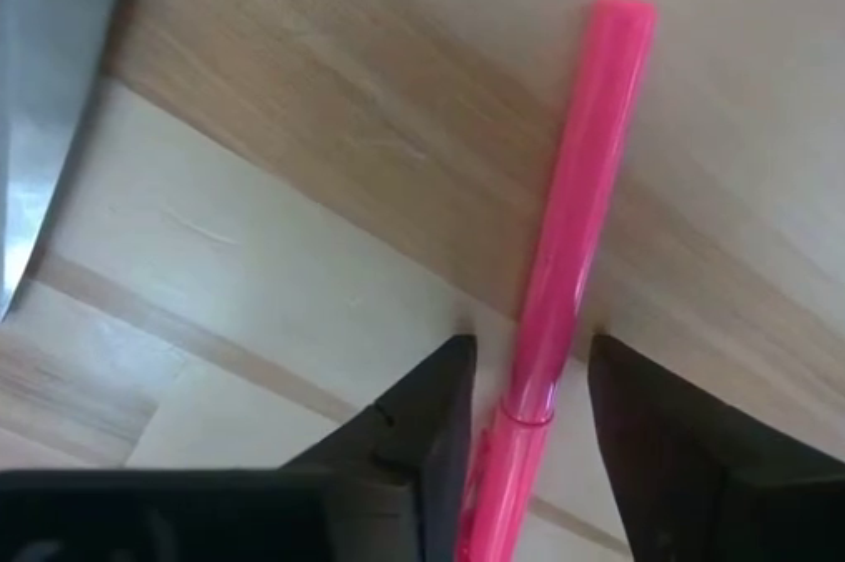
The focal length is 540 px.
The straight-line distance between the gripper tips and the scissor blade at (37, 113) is 8.9 cm.
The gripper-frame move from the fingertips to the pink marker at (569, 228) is 0.3 cm right, 3.2 cm up and 1.6 cm back.
